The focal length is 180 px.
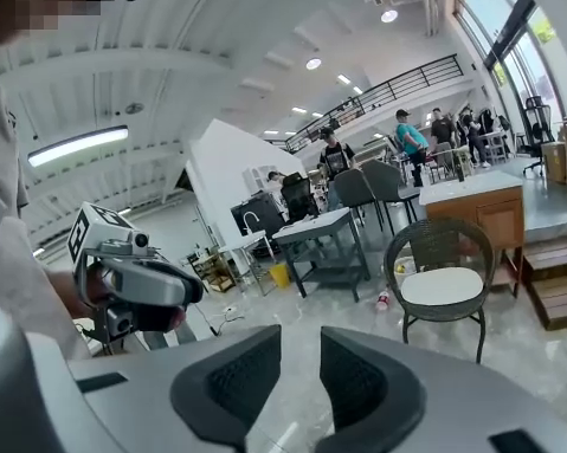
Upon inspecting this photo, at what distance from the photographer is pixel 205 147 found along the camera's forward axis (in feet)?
10.47

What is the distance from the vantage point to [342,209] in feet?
5.50

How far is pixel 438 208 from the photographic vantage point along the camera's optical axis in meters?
0.81

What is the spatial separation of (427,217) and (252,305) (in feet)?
7.05

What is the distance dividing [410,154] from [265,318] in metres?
3.61

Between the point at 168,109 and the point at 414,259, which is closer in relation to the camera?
the point at 414,259

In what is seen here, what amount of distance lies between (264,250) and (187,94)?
99.99 inches

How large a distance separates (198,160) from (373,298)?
3.32 metres

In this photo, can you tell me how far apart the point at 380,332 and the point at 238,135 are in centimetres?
476.1

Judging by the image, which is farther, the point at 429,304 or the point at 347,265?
the point at 347,265

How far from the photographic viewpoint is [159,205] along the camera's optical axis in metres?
4.92

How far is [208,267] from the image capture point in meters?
3.62

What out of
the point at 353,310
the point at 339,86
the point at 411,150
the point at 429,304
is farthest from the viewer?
the point at 339,86

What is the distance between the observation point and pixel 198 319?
2.39 m

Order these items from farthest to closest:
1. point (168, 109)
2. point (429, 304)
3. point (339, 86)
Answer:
1. point (339, 86)
2. point (168, 109)
3. point (429, 304)

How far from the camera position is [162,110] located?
80.37 inches

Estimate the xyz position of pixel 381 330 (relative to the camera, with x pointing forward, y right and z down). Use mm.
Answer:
(1018, 681, 730)

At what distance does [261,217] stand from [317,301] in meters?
1.66

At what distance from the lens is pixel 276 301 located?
2.08m

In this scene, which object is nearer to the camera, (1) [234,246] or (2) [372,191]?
(2) [372,191]

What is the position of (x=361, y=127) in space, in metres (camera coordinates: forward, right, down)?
(5.966, 2.844, -3.819)

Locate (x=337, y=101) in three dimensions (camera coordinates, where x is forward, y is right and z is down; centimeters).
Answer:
(612.4, 200.5, -497.9)

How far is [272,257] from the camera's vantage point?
266.8cm
